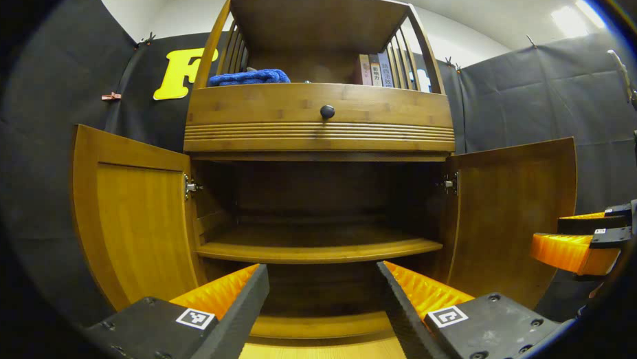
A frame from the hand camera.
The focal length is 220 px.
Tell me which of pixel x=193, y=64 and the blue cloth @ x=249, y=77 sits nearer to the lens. The blue cloth @ x=249, y=77.
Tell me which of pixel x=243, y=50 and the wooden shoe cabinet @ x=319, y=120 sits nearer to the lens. The wooden shoe cabinet @ x=319, y=120.
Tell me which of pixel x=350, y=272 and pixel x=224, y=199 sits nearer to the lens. Pixel x=224, y=199.
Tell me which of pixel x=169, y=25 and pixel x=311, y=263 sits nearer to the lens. Pixel x=311, y=263.
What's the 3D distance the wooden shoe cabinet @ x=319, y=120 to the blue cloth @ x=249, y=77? 8.5 in.
